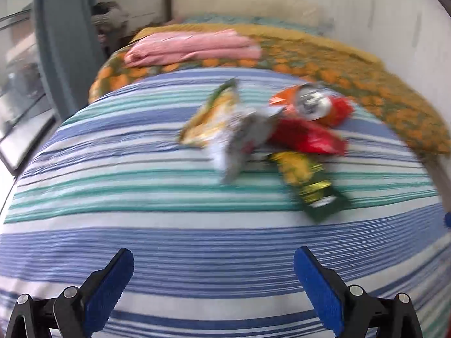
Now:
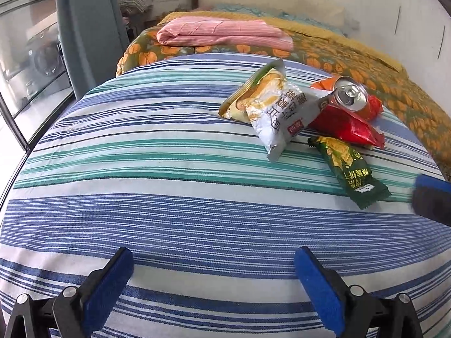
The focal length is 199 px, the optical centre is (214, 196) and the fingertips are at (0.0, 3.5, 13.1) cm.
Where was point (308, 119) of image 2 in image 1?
[260, 139]
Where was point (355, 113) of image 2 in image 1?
[315, 122]
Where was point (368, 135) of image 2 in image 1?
[328, 144]
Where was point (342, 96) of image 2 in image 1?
[302, 106]
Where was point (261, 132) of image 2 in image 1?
[215, 158]
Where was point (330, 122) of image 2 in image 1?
[287, 136]
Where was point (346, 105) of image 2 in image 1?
[306, 114]
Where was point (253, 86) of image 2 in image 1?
[209, 110]
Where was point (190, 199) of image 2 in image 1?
[151, 229]
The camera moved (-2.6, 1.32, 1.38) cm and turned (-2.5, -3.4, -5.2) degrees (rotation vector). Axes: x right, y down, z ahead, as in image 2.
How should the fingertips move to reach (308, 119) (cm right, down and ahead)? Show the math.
Same point in image 1: (260, 139)
Lens distortion: too large to triangulate
Depth: about 15.3 cm
Right of the camera: about 8.4 cm
Down from the camera: about -6.8 cm
Offset = (right, down, depth) - fingertips = (8.4, -6.8, 15.3) - (0.0, 3.5, 13.1) = (8.4, -10.3, 2.2) cm
Between the fingers? no
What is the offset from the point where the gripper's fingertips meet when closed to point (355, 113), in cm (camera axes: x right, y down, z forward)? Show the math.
Same point in image 1: (315, 122)
Lens distortion: too large to triangulate
Depth: about 18.1 cm
Right of the camera: about 17.3 cm
Down from the camera: about -10.1 cm
Offset = (right, down, depth) - fingertips = (17.3, -10.1, 18.1) - (0.0, 3.5, 13.1) = (17.3, -13.6, 5.0) cm
Between the fingers? no
